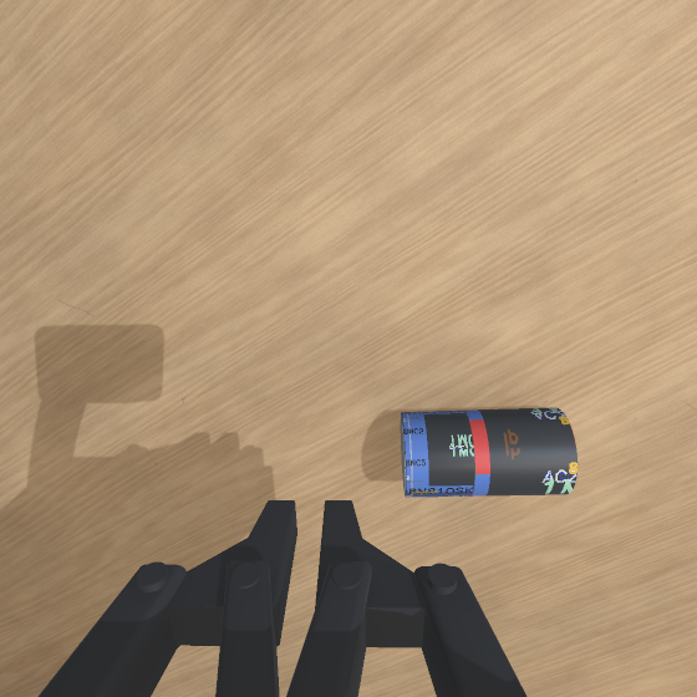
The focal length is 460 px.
The camera's distance to the battery seen at x=488, y=453 comes out to 164 mm.
Measured from the camera, the spot at pixel x=168, y=137 is 156 mm away.
The distance from the camera to the spot at pixel x=331, y=86 is 148 mm.
Between the spot at pixel x=591, y=629 and the battery seen at x=488, y=453, the distance is 153 mm.
The camera's distance to the spot at pixel x=229, y=140 comes out to 155 mm.
